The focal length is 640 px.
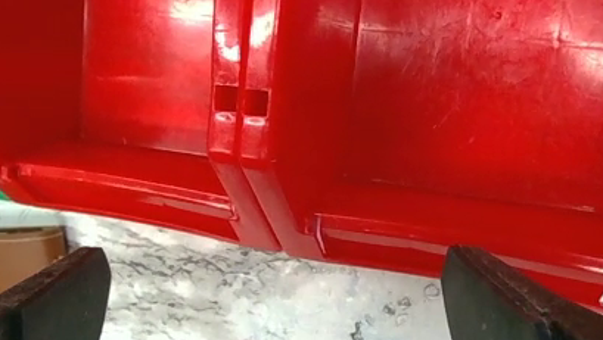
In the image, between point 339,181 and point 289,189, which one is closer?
point 289,189

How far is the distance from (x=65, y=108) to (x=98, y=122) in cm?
1.5

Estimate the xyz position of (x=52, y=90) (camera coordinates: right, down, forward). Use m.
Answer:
(-0.101, -0.032, 0.261)

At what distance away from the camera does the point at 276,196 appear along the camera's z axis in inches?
7.35

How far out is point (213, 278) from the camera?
10.83 inches

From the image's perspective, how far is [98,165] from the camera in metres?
0.245

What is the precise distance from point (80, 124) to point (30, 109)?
31 millimetres

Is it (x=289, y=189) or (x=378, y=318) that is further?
(x=378, y=318)

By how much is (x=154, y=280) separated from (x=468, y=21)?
0.172 metres

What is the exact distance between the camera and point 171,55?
10.39 inches

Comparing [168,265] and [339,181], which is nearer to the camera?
[339,181]

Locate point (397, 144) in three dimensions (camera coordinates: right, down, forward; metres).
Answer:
(0.035, -0.009, 0.237)

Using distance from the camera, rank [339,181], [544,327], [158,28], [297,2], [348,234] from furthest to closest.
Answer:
[158,28] > [339,181] > [348,234] > [297,2] > [544,327]

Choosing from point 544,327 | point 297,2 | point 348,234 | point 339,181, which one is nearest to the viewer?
point 544,327

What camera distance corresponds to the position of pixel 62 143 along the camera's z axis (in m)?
0.269

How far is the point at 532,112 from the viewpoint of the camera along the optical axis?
220 mm

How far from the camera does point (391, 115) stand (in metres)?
0.236

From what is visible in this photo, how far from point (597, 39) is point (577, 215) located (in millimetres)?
59

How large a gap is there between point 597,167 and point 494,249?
5.6 centimetres

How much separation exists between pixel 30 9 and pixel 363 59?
0.127 metres

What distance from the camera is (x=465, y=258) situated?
134 mm

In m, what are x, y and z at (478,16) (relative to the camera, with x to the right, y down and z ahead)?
(0.061, -0.053, 0.222)

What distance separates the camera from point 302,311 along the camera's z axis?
26.3 cm
